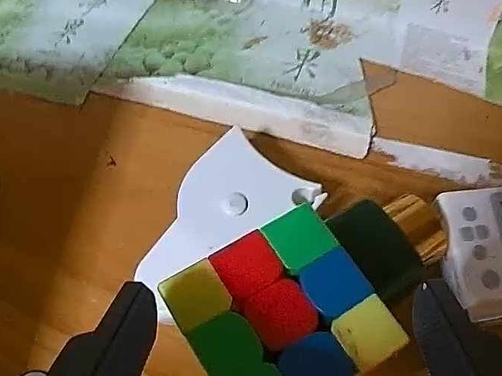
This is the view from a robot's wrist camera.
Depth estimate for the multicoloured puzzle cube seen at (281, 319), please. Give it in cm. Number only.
12.8
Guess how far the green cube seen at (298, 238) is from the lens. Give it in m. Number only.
0.142
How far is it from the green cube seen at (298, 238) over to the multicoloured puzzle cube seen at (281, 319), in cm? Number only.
2.6
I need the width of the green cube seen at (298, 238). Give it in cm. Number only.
1.8
